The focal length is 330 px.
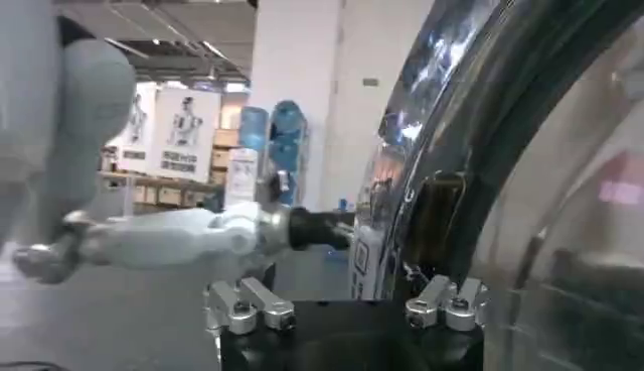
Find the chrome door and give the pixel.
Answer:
[483,121]

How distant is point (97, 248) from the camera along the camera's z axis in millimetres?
572

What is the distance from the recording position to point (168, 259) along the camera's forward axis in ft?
1.84

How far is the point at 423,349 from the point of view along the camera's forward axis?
12.0 centimetres

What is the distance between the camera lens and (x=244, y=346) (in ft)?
0.39

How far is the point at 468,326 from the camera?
128 mm

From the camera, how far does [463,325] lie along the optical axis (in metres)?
0.13
